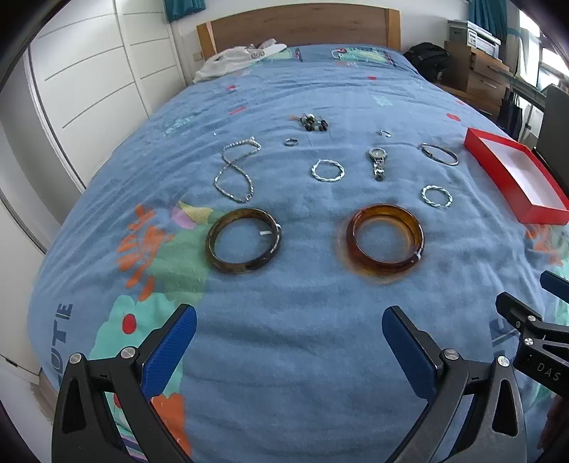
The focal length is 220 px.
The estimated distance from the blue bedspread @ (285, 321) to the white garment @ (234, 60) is 147 centimetres.
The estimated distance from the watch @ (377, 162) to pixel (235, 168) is 19 centimetres.
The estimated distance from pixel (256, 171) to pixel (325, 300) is 19 centimetres.
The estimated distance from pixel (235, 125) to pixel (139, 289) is 34 centimetres.
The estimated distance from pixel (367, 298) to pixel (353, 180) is 14 centimetres.
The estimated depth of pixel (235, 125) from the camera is 38 centimetres.
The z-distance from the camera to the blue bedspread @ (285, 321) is 16 centimetres.
